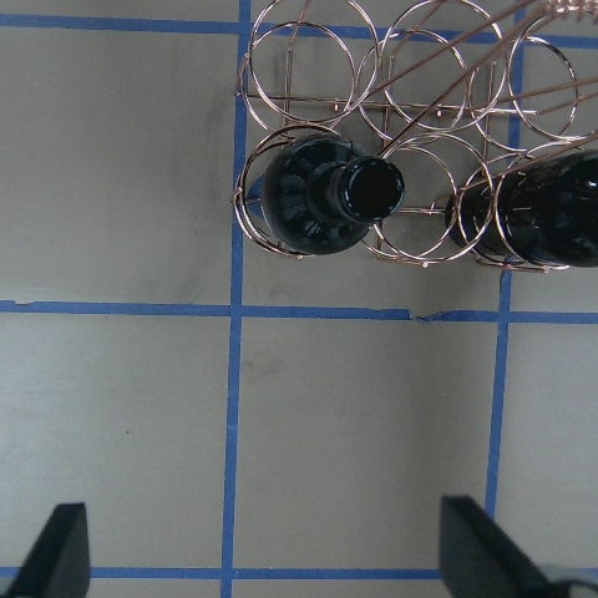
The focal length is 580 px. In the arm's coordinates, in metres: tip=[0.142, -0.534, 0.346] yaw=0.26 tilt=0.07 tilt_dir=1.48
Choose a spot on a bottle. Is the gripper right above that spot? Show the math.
Bottle: pixel (327, 189)
Spot straight below the gripper: (222, 356)
Gap right in the image ≈ 0.044 m
Gap up in the image ≈ 0.107 m
Image right, in the arm's axes = (cos(yaw), sin(yaw)) = (cos(0.26), sin(0.26)) = (0.966, 0.257)
Image up, in the arm's axes = (-sin(yaw), cos(yaw)) = (-0.257, 0.966)
Move = gap right × image right + gap up × image up = 0.044 × (0.966, 0.257) + 0.107 × (-0.257, 0.966) = (0.015, 0.115) m
Goal = tip + move = (0.142, -0.534) + (0.015, 0.115) = (0.157, -0.419) m
Distance to move = √(0.015² + 0.115²) = 0.116 m
Lined up (within 0.02 m)? 0.116 ≥ 0.02, so no
